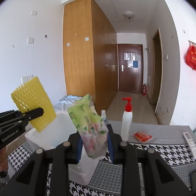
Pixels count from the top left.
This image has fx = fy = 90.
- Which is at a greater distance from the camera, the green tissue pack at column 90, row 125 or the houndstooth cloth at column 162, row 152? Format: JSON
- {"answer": "houndstooth cloth"}
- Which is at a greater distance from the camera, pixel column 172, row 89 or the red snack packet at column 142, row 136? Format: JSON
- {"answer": "pixel column 172, row 89"}
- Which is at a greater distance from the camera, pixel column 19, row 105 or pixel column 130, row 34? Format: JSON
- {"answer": "pixel column 130, row 34"}
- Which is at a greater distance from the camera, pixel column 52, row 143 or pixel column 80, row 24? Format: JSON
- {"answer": "pixel column 80, row 24"}
